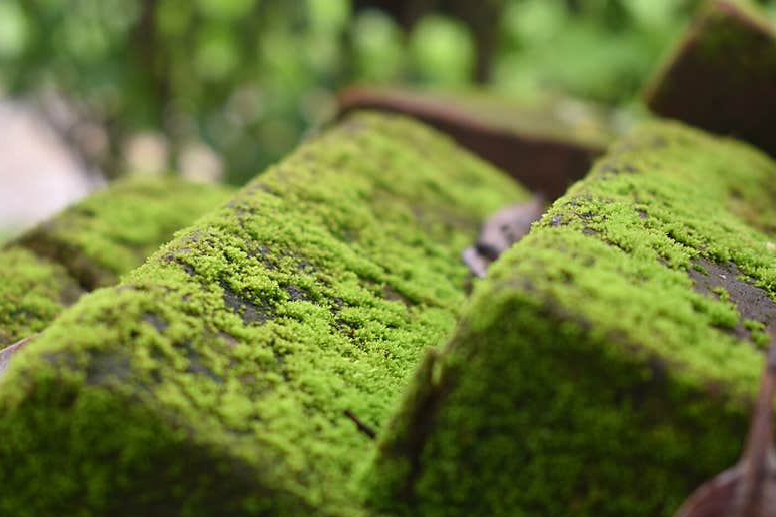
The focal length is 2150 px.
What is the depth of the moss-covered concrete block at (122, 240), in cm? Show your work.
Endpoints: (11, 244), (234, 189)
Physical size ≈ 8.1 cm
Apparent size = sqrt((234 - 11)^2 + (244 - 189)^2) = 230 px
Distance from the camera = focal length * physical size / apparent size = 2150 * 8.1 / 230 = 75.7 cm
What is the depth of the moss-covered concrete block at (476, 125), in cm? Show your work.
Endpoints: (350, 89), (577, 181)
Physical size ≈ 10.8 cm
Apparent size = sqrt((577 - 350)^2 + (181 - 89)^2) = 245 px
Distance from the camera = focal length * physical size / apparent size = 2150 * 10.8 / 245 = 94.8 cm
